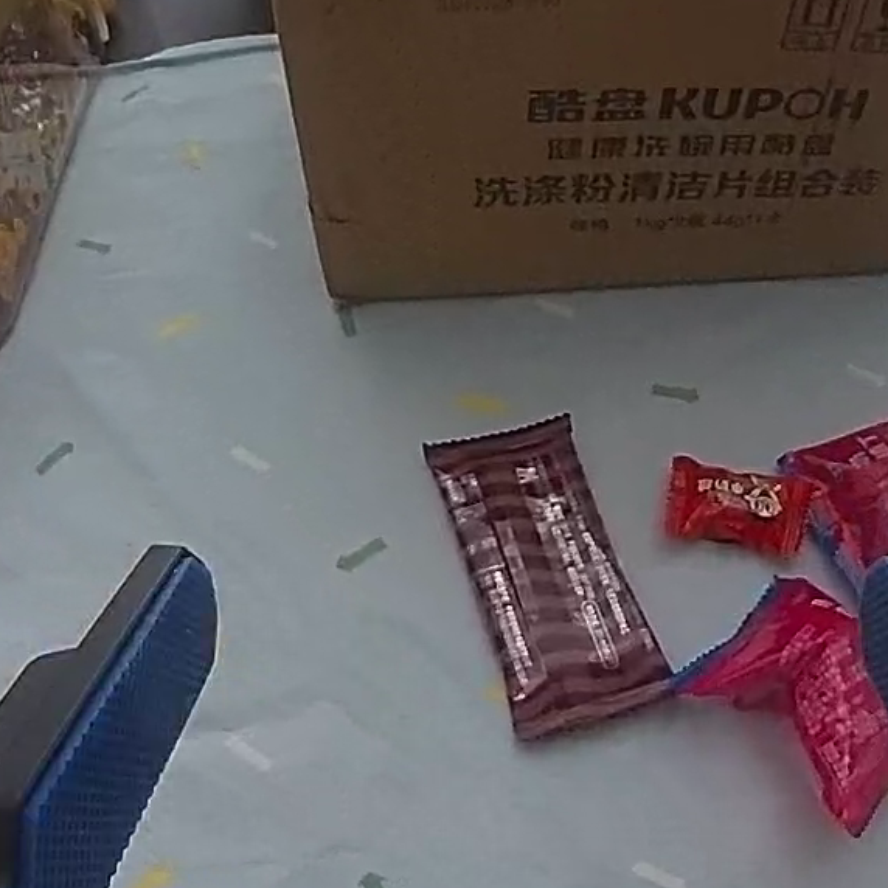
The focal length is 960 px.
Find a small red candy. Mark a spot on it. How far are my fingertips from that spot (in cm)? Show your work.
Where the fingertips would meet: at (534, 551), depth ≈ 13.1 cm
Small red candy: at (716, 505), depth ≈ 26.9 cm
Forward = object depth − fingertip depth = 26.9 − 13.1 = 13.8 cm
Right of the fingertips ≈ 5.2 cm
Down from the fingertips ≈ 2.4 cm
Distance = √(forward² + right² + down²) = √(13.8² + 5.2² + 2.4²) = 14.9 cm
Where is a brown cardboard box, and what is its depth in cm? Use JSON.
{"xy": [612, 14], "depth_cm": 24.1}
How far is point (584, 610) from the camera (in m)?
0.253
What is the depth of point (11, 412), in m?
0.294
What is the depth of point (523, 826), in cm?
21.9
